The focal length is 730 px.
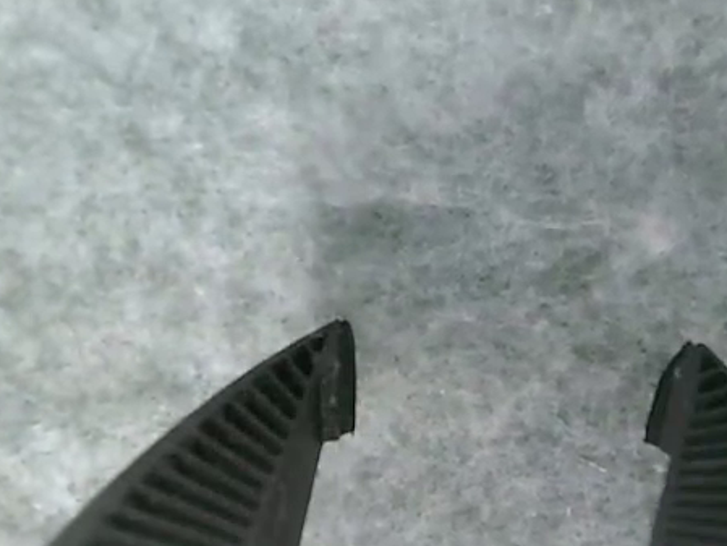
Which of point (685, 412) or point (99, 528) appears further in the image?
point (685, 412)

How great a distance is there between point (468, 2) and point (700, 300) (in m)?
0.06

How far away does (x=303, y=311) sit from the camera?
127 mm

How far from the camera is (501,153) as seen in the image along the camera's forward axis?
0.12 metres

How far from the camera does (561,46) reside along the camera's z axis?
114 mm

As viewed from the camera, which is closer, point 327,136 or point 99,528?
point 99,528

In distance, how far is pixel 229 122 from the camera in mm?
121

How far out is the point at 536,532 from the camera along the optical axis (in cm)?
13.4

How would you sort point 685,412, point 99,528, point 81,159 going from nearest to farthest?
point 99,528, point 685,412, point 81,159

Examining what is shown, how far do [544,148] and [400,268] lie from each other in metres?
0.03

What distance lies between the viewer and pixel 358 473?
133 mm

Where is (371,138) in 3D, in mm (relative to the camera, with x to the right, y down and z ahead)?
(1, -22, 120)

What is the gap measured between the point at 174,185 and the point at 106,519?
58 mm

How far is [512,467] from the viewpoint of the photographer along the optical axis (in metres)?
0.13

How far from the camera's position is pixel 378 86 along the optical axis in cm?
11.8

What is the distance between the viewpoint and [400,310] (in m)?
0.13

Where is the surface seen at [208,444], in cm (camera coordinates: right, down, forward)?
(-2.0, 2.2, 9.7)

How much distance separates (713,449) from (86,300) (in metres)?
0.10

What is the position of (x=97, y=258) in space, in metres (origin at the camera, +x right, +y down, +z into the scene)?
(-0.045, -0.003, 0.128)

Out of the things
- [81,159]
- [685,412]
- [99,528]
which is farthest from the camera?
[81,159]

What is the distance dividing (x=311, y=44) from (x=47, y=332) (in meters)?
0.07

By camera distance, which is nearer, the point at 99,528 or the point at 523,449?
the point at 99,528

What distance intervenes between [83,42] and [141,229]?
31 mm
